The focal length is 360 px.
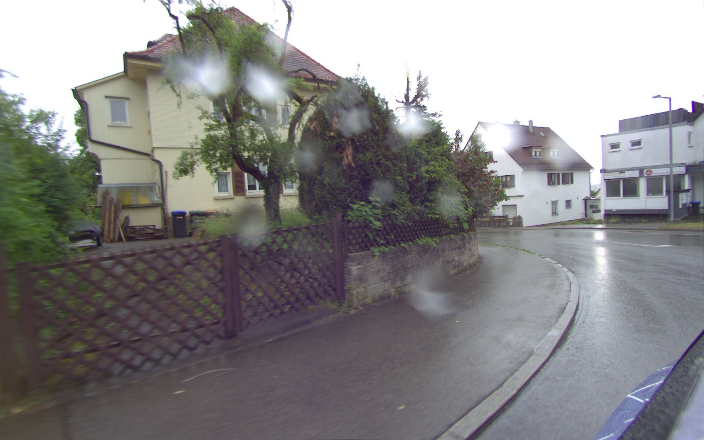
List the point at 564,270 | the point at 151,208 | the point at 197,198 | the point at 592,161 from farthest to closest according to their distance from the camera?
the point at 592,161, the point at 197,198, the point at 151,208, the point at 564,270

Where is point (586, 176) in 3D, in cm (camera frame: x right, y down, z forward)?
(2861, -457, 4346)

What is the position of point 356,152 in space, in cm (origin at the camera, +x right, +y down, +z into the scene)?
(19, -117, 699)

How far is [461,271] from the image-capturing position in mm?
9944

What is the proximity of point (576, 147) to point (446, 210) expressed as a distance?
46.1 m

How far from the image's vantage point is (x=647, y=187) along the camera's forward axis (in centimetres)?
2799

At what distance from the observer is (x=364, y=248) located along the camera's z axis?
645cm

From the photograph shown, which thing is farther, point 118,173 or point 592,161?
point 592,161

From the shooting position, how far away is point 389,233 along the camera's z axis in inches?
283

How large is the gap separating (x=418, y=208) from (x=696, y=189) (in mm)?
29483

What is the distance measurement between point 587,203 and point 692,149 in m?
18.3

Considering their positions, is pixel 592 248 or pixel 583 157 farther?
pixel 583 157

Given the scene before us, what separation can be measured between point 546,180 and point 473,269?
112 feet

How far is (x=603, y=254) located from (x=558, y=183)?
100 feet

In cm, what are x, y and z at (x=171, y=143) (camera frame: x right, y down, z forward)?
(-739, -294, 1526)

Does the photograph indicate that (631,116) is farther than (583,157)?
No

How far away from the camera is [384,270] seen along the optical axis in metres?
6.72

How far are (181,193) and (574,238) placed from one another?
821 inches

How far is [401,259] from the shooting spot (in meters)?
7.24

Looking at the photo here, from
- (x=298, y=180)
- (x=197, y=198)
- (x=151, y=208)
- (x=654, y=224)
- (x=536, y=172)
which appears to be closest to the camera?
(x=298, y=180)

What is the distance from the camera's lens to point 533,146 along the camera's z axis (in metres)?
39.7

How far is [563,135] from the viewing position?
1846 inches

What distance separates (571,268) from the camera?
34.6ft
